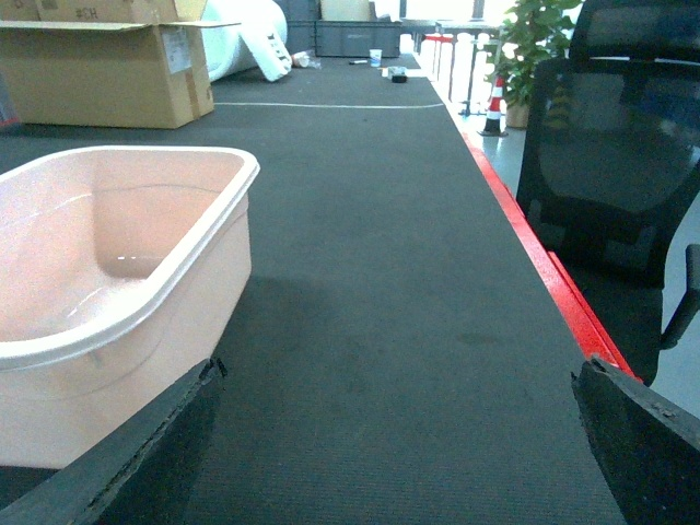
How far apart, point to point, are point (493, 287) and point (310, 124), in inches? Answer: approximately 34.1 in
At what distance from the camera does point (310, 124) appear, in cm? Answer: approximately 121.6 cm
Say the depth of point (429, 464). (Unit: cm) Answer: approximately 32.1 cm
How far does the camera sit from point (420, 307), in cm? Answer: approximately 48.6 cm
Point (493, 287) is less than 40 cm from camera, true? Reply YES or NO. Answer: NO
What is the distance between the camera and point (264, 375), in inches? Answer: approximately 15.6 in
